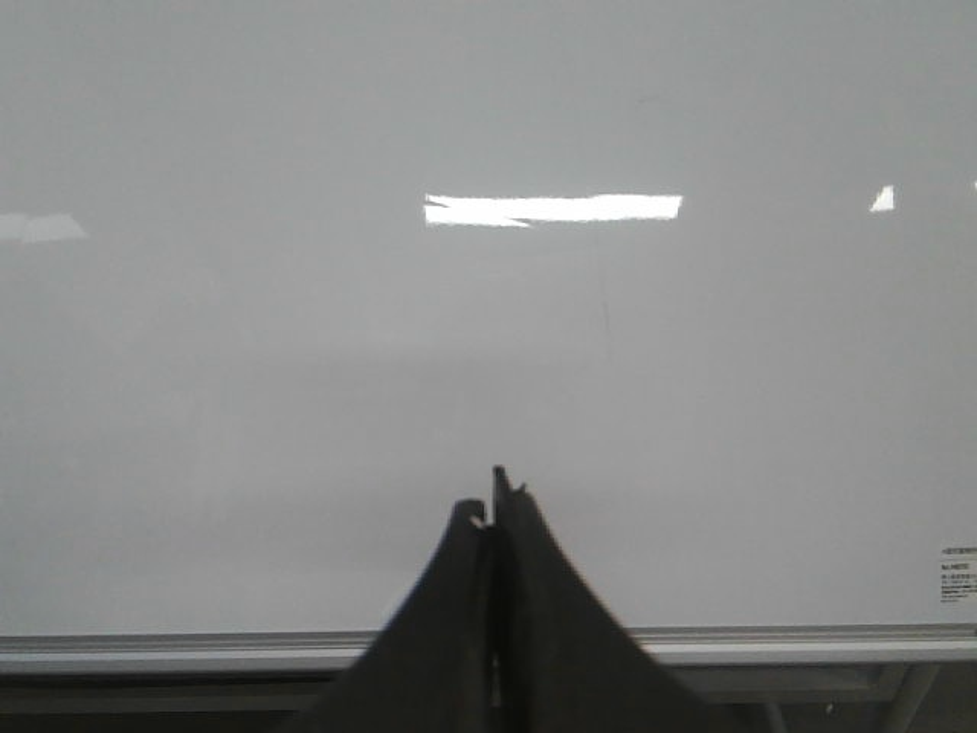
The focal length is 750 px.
Which horizontal and vertical shift centers the end effector on the small printed label?
(A) left 22.2 cm, down 15.7 cm (B) left 22.2 cm, up 15.7 cm (C) right 22.2 cm, down 15.7 cm (D) right 22.2 cm, up 15.7 cm
Answer: C
What's the approach-axis offset to the small printed label from the fingertips?
(A) 28.7 cm (B) 20.3 cm (C) 14.4 cm
Answer: B
